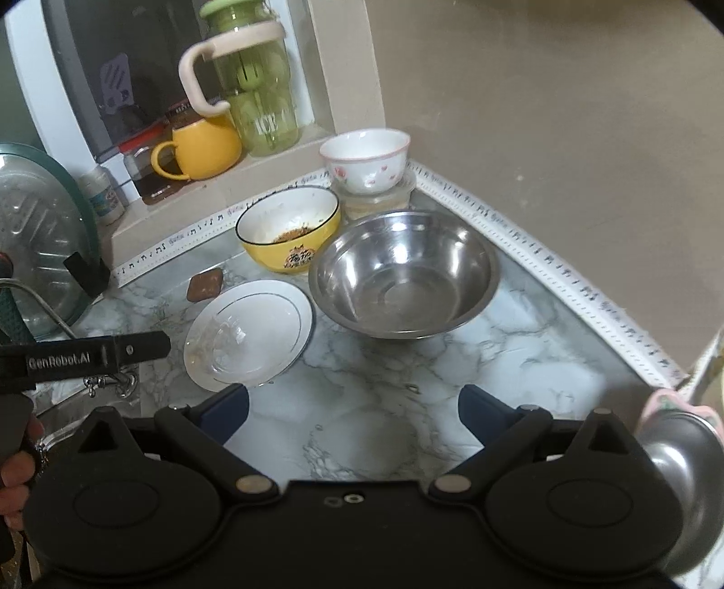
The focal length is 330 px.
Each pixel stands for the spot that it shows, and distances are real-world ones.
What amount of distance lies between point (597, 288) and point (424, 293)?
0.182 m

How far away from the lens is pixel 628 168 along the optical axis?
15.3 cm

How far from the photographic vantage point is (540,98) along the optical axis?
19.2 cm

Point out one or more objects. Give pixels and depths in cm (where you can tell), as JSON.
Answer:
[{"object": "yellow bowl", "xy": [290, 231]}, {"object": "white flowered bowl", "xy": [364, 159]}, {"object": "small steel bowl", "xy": [679, 458]}, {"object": "white plate", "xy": [249, 335], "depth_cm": 36.0}, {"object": "large steel bowl", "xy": [403, 272], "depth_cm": 38.5}]

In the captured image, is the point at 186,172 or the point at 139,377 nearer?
the point at 139,377

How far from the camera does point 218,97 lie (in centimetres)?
33.9

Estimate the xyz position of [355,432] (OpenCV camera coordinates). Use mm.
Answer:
(0, 105, 269)

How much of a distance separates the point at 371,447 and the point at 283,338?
0.151 metres

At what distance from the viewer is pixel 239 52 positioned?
30.9 centimetres

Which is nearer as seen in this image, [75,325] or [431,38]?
[431,38]

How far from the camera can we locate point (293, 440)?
0.892 ft

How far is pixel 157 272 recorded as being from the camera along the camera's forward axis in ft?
1.389

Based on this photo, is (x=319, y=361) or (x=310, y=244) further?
(x=310, y=244)

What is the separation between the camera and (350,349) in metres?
0.326

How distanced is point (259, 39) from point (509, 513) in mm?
452

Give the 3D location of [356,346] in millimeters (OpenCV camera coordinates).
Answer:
(1, 39, 328)

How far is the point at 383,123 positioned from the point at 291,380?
37.4cm

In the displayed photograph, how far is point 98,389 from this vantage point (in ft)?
1.163
